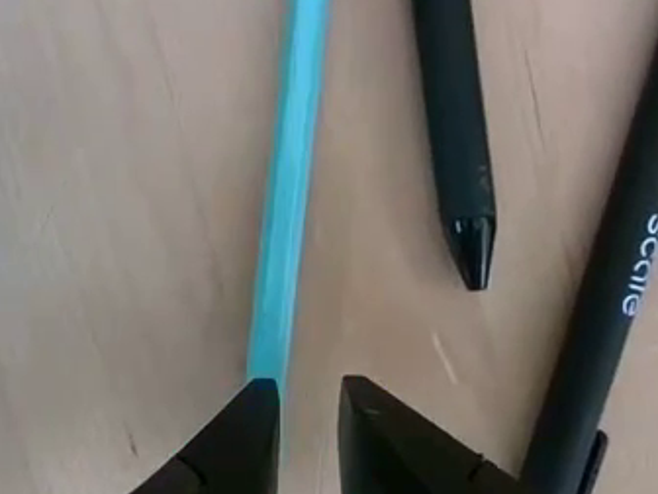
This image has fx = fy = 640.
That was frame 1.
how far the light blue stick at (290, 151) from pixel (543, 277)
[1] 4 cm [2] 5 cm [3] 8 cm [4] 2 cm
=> 2
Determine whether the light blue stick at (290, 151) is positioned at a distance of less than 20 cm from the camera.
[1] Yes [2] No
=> 1
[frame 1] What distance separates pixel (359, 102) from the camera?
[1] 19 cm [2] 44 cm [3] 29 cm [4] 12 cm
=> 4
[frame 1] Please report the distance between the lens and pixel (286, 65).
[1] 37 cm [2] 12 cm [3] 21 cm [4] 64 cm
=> 2
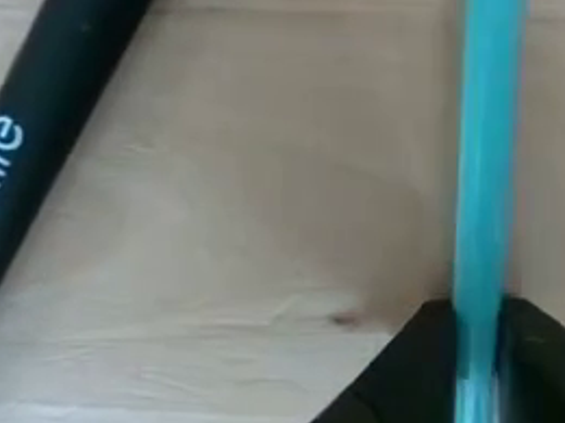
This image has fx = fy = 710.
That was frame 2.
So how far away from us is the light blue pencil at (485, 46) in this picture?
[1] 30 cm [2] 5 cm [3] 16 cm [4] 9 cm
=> 4
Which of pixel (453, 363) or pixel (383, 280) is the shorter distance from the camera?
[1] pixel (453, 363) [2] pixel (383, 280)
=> 1
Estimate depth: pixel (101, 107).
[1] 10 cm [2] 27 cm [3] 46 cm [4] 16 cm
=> 1
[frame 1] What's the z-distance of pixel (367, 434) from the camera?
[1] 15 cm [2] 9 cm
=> 2
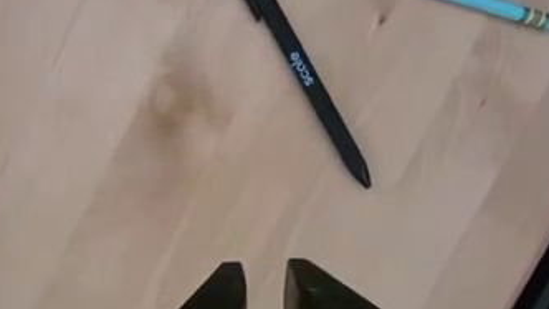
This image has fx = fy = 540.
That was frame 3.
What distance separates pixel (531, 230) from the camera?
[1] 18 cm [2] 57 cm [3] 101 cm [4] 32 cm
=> 4
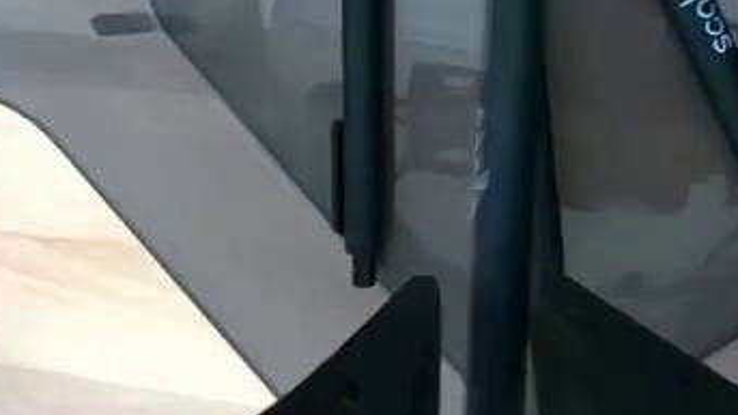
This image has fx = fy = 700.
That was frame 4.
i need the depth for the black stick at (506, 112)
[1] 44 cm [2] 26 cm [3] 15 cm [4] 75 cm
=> 3
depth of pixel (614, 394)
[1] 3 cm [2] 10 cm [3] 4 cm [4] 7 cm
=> 4
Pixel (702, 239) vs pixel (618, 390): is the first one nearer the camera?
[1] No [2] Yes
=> 1
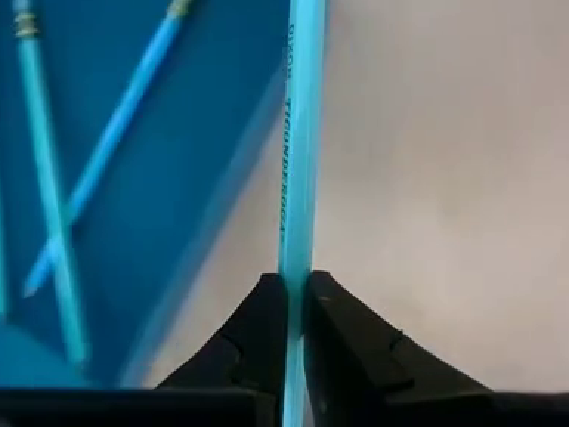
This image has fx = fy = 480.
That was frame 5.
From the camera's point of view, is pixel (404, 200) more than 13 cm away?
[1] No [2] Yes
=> 2
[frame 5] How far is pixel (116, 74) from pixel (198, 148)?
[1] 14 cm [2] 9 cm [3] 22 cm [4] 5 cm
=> 4
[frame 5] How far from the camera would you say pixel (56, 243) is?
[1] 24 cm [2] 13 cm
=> 1
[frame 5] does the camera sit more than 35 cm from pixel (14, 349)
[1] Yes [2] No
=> 2
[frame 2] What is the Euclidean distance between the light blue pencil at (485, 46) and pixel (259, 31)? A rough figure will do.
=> 3 cm
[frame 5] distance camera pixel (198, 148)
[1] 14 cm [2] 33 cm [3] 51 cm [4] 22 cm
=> 4
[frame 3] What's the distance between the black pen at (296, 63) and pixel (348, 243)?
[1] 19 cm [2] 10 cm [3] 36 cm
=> 2
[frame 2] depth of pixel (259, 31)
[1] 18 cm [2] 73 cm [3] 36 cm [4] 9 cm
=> 4
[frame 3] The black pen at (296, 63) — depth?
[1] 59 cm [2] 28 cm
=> 2
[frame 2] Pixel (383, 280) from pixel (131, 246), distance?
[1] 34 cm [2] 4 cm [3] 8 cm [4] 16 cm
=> 2
